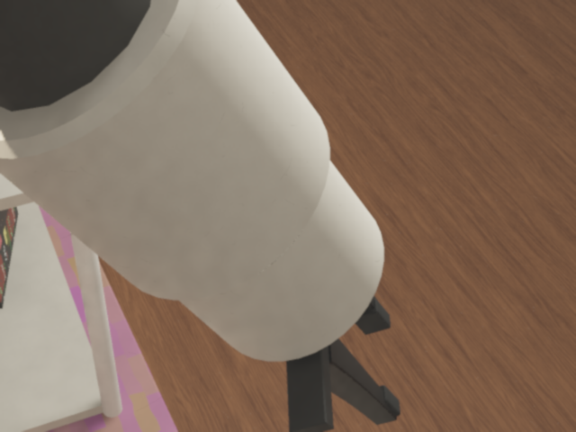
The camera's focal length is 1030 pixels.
Can you tell how far the surface at (364, 149) is from the camera?
Answer:
2.54 meters
Which is nearer to the camera, would you say: the surface at (489, 418) or the surface at (56, 414)?
Answer:
The surface at (56, 414)
From the camera, how far is the surface at (473, 65)?
Answer:
2.81 meters
From the camera, how far is the surface at (39, 344)?
Answer:
0.88 meters
